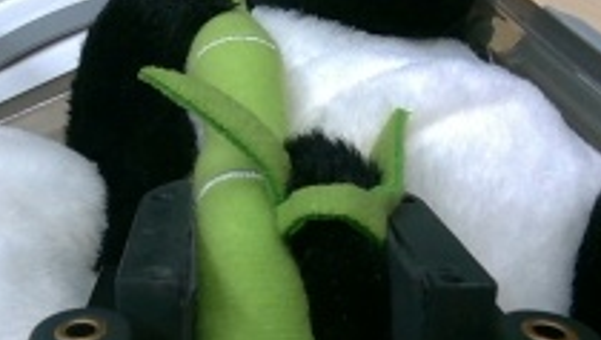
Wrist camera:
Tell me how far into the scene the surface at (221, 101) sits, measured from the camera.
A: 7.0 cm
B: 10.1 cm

B

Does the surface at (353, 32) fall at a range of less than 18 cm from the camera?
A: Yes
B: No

A

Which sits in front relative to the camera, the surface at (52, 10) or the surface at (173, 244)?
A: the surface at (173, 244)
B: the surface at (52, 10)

A

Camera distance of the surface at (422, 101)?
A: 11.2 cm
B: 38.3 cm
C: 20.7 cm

A

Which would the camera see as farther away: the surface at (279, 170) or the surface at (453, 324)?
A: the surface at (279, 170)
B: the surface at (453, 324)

A

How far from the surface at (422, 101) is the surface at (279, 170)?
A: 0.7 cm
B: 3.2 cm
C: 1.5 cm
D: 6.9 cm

B

